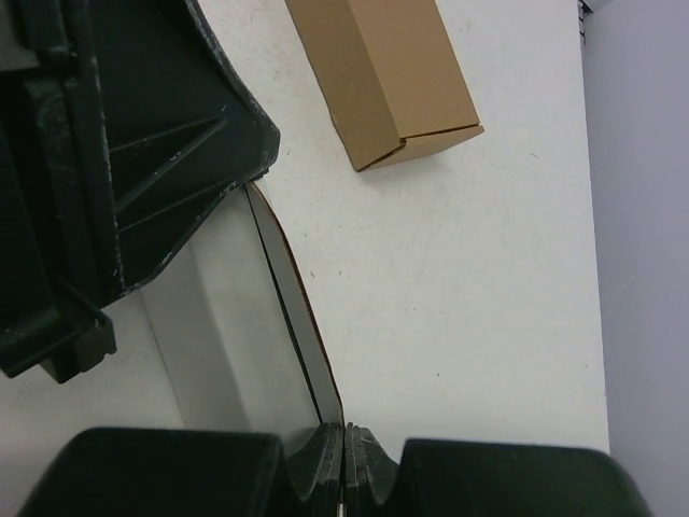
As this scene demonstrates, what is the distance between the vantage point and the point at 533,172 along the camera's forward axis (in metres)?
0.441

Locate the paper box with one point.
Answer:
(297, 312)

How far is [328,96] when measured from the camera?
288 millimetres

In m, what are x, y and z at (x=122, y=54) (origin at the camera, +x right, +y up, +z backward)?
(-0.040, 0.037, -0.077)

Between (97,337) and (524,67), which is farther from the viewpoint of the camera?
(524,67)

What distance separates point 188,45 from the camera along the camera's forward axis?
0.292ft

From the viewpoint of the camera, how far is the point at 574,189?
48.4 centimetres

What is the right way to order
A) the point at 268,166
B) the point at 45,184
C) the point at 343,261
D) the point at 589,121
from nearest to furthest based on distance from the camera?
the point at 45,184, the point at 268,166, the point at 343,261, the point at 589,121

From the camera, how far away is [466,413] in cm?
31.9

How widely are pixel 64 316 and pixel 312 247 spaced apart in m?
0.205

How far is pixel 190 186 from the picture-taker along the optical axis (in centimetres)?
11.2

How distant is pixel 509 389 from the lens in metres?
0.353

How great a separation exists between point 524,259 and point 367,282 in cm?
19.3

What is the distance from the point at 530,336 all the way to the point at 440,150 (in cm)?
18.8

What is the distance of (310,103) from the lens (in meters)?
0.289

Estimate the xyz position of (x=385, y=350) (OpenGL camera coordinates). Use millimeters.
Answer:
(29, -63, -286)

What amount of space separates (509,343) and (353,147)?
21.6cm

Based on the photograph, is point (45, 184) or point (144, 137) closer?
point (45, 184)
